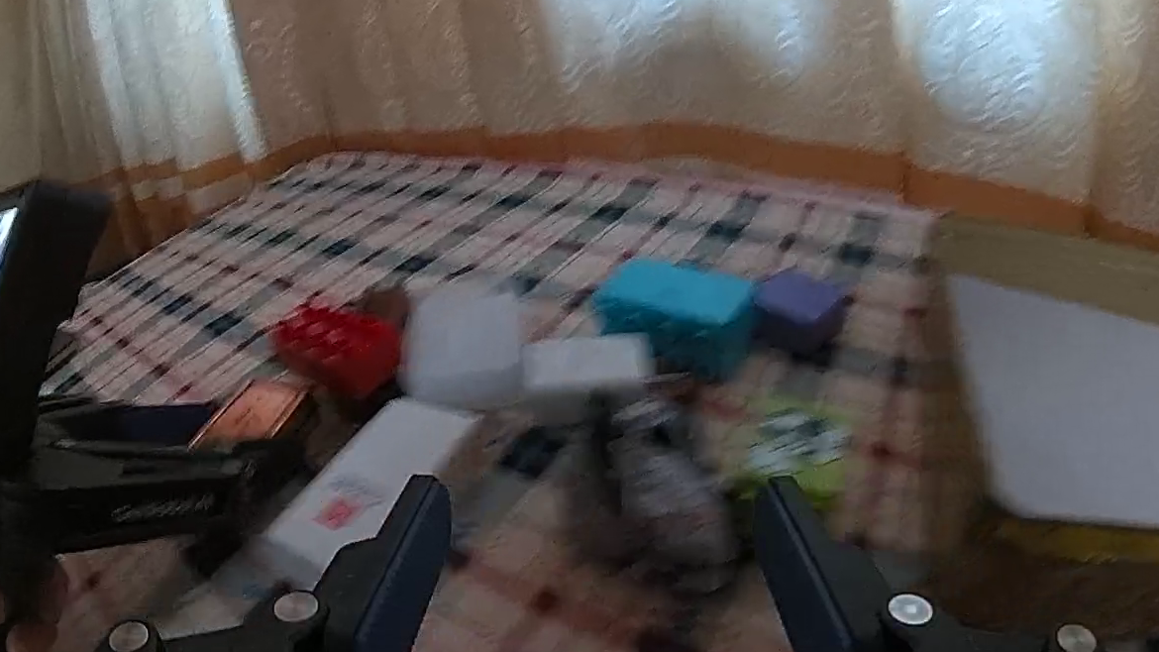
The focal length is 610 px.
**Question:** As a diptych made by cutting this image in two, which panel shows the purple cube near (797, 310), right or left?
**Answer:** Right.

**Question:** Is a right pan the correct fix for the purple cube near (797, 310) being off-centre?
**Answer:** Yes.

